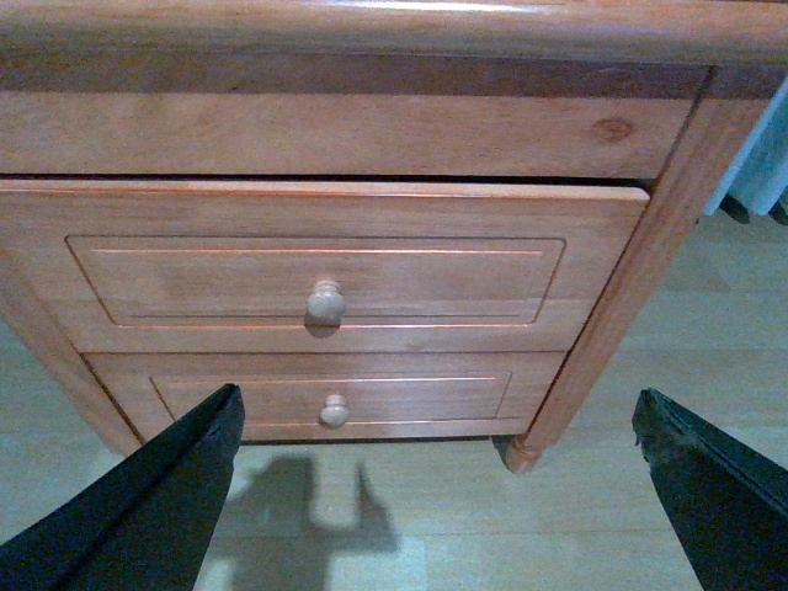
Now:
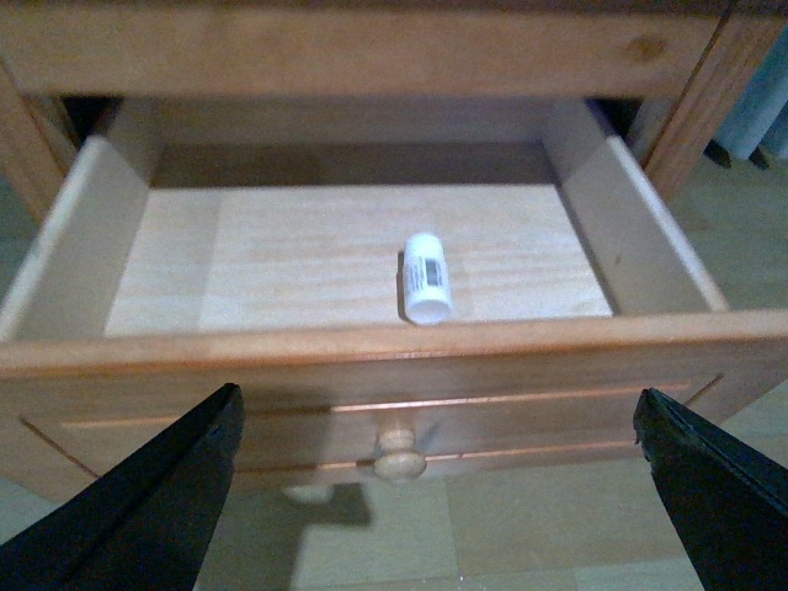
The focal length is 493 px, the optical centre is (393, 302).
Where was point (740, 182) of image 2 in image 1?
[761, 240]
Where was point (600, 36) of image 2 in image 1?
[561, 116]
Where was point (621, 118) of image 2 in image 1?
hidden
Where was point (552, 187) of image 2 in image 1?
hidden
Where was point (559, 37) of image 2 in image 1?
[516, 118]
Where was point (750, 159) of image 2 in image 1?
[770, 215]
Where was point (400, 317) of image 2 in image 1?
hidden
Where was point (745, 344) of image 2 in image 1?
hidden
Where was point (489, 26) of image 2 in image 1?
[437, 108]
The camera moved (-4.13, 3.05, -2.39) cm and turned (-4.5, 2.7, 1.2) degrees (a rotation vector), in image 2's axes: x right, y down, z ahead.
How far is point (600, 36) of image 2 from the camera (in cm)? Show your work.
In image 1: (561, 116)
Lens distortion: small
Without the rotation = (561, 116) rotated by (4.5, -2.7, -1.2) degrees = (536, 70)
Shift in x = 536 - 600 = -64 px
Pixels from centre = 536 - 393 = 143 px
Depth = (focal length * move right - pixels from centre * move ahead) / shift = (493 * (-4.13) - 143 * (-2.39)) / (-64) = (-2036.09 - (-341.77)) / (-64) = -1694.32 / (-64) = 26.5 cm
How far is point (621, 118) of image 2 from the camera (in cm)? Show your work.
In image 1: hidden, so can't triangulate
Estimated depth ≈ 35.2 cm
